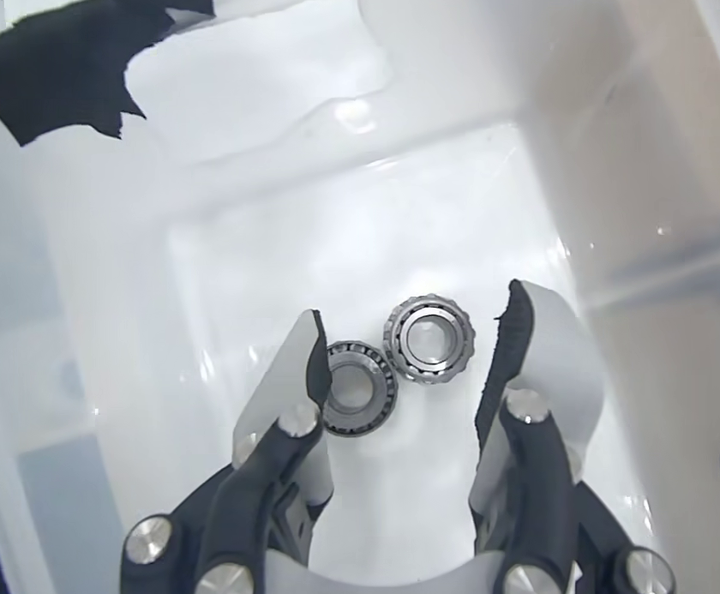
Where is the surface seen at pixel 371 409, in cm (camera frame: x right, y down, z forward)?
(0.4, 4.4, 16.0)

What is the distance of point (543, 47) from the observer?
0.449 feet

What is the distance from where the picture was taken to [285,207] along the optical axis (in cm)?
18.8

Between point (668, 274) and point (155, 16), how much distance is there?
0.157 meters

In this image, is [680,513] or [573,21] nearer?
[573,21]

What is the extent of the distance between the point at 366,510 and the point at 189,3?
7.09 inches

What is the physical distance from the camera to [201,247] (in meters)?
0.189

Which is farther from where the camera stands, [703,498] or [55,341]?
[55,341]

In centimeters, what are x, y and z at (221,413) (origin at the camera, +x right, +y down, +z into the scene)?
(-6.1, 5.0, 18.0)

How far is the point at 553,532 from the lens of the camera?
0.060 meters

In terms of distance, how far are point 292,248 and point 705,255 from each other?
0.151 metres

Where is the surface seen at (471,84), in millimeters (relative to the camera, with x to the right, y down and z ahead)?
(41, -80, 150)

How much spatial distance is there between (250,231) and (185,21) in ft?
0.322

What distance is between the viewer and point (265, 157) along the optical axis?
165 millimetres

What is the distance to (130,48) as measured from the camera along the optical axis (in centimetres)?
10.0

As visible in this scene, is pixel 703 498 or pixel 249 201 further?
pixel 249 201

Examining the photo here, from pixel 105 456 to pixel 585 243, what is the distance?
226 mm

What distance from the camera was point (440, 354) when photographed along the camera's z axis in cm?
16.4

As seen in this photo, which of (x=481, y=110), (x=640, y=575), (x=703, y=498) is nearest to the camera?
(x=640, y=575)

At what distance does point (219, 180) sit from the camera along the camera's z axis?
0.172 m

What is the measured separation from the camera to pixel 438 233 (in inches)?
7.07

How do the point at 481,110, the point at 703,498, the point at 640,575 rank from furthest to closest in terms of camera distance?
the point at 481,110, the point at 703,498, the point at 640,575

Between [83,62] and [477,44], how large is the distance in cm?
11.0
